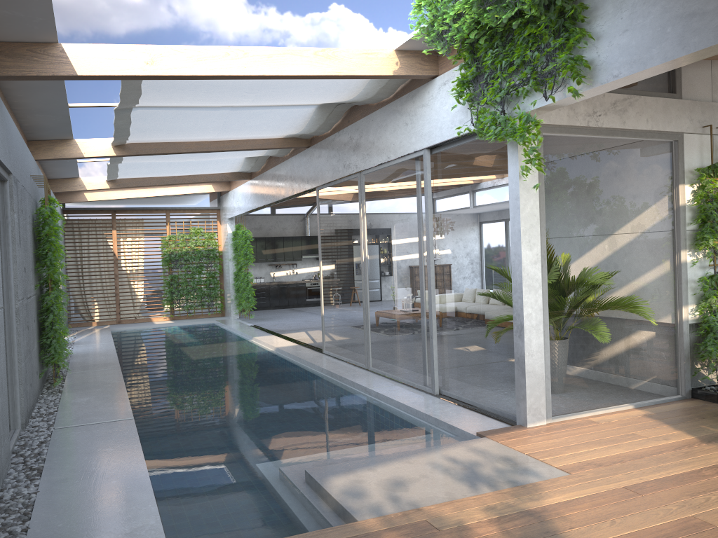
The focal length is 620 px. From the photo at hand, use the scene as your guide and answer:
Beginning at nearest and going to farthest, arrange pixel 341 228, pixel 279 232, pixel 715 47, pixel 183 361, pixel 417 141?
pixel 715 47 → pixel 417 141 → pixel 341 228 → pixel 183 361 → pixel 279 232

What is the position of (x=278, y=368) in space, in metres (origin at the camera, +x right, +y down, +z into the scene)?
(-1.20, 1.50, 9.30)

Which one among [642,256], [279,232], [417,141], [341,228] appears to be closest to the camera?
[642,256]

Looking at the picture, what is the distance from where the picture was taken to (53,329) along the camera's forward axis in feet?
25.9

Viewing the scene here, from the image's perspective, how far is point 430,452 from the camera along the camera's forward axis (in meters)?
4.86

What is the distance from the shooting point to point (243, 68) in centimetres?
572

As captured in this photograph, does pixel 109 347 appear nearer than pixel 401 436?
No

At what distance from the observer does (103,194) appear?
602 inches

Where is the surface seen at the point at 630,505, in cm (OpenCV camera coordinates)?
(162, 141, 371)

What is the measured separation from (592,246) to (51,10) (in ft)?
15.9

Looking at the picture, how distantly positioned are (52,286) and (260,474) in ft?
15.5

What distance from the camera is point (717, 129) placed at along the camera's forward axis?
633 centimetres

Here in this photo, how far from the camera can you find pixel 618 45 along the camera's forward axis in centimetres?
430

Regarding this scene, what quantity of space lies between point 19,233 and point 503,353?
4.98 meters

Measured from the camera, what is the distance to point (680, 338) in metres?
6.21

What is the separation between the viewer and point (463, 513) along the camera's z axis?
369 cm

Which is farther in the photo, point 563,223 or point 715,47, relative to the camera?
point 563,223

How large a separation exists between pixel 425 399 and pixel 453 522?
10.4 feet

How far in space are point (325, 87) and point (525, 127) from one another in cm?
277

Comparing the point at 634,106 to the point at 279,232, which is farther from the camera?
the point at 279,232

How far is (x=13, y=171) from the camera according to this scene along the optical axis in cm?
607

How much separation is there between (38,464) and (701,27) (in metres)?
5.61

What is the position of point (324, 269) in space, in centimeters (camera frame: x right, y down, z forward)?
(-56, 1, 1003)
